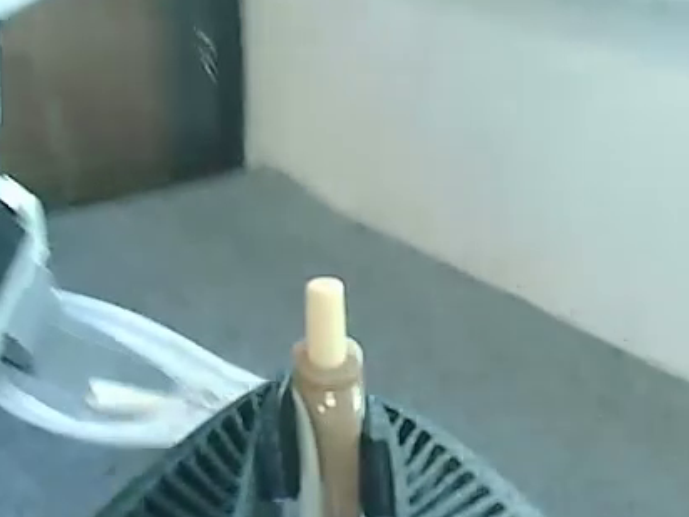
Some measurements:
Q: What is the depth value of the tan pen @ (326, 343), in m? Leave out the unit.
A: 0.123
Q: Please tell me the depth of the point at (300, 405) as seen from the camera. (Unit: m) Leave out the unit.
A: 0.124
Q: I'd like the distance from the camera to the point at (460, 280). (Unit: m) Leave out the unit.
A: 0.681
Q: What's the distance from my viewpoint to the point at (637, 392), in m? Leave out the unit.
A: 0.540
